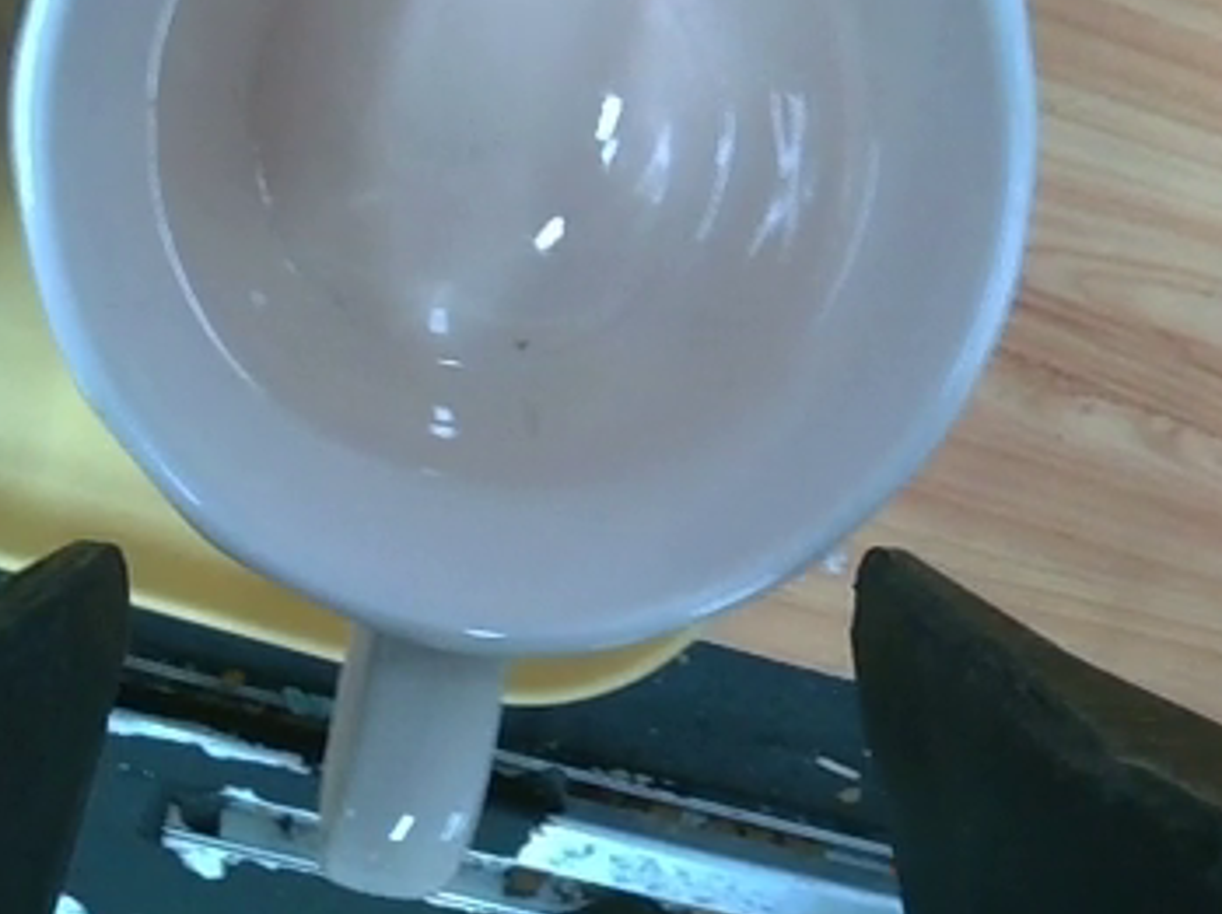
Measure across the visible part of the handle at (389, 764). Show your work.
Actual size ≈ 1.6 cm
Opposite edges: (331, 753), (486, 784)
Apparent size = √((486 − 331)² + (784 − 753)²) = 158 px
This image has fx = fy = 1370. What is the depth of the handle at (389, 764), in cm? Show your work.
Depth = focal length × actual size ÷ apparent size = 1370 × 1.6 ÷ 158 = 13.9 cm
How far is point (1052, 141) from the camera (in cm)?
21.2
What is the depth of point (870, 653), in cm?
14.5
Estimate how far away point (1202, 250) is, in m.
0.22
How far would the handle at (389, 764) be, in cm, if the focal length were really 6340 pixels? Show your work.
Depth = focal length × actual size ÷ apparent size = 6340 × 1.6 ÷ 158 = 64.2 cm
